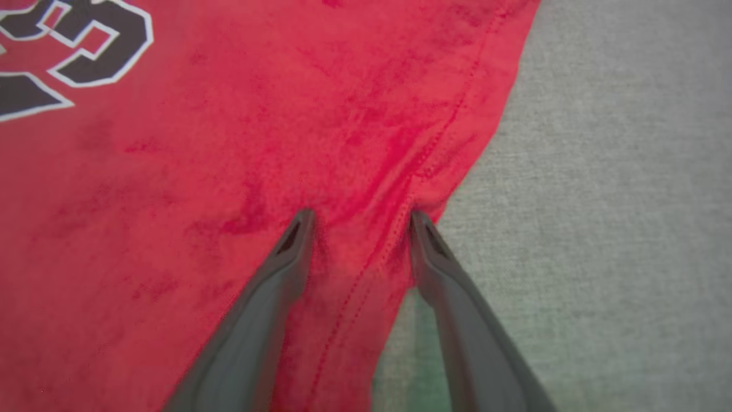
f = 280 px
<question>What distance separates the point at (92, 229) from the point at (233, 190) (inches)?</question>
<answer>around 2.0 inches</answer>
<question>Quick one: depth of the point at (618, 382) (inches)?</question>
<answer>around 3.3 inches</answer>
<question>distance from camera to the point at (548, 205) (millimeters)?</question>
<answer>around 100 millimeters</answer>
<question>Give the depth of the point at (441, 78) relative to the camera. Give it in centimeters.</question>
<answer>around 11.7 centimeters</answer>
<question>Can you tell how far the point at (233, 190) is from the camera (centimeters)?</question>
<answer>around 10.1 centimeters</answer>
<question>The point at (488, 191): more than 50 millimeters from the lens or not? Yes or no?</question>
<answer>yes</answer>
